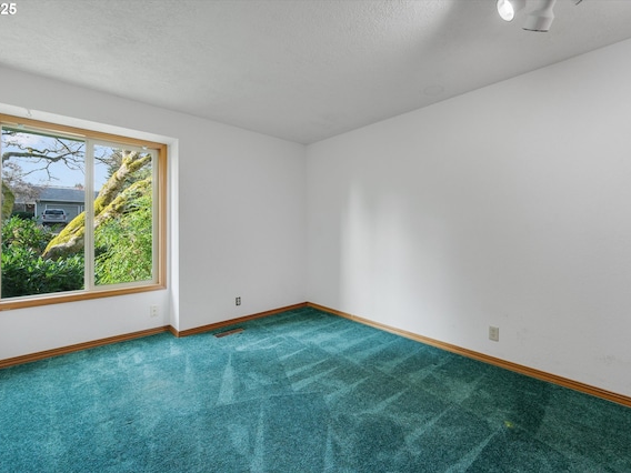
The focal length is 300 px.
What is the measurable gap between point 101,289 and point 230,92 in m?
2.51

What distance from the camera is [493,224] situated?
2751mm

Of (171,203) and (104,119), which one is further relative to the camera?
(171,203)

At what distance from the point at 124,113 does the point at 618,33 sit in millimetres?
4203

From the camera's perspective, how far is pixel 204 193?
12.2 feet

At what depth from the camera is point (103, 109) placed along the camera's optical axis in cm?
299

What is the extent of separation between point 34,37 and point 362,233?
3.44 meters

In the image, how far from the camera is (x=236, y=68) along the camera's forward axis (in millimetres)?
2526

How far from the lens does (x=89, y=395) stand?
2.28 m

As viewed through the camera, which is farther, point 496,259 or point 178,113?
point 178,113

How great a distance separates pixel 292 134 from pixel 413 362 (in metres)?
3.27

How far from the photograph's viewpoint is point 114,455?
1682mm

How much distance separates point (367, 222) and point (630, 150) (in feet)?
7.96

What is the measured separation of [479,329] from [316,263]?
243 cm

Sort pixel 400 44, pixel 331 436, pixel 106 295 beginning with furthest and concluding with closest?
pixel 106 295, pixel 400 44, pixel 331 436

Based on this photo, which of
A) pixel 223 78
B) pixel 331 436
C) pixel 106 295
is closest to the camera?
pixel 331 436

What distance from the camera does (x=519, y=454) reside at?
165cm

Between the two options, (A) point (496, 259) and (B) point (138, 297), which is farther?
(B) point (138, 297)

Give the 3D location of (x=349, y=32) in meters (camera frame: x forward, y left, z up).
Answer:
(2.06, -0.24, 1.41)

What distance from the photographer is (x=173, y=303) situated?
3634 mm

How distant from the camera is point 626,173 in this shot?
2.10m

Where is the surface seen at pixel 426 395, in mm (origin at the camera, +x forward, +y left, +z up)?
(2233, -838, -1201)

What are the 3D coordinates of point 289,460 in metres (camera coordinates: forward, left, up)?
(1.63, 0.14, -1.22)
